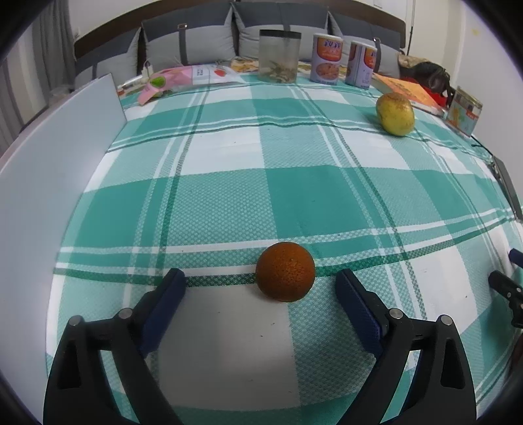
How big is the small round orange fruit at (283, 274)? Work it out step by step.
True size ≈ 3.1 cm
Edge pixels: (275, 299), (295, 243)
Apparent size = sqrt((295 - 275)^2 + (299 - 243)^2) = 59 px
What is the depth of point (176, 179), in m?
0.169
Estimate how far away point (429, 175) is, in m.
0.176
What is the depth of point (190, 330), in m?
0.096
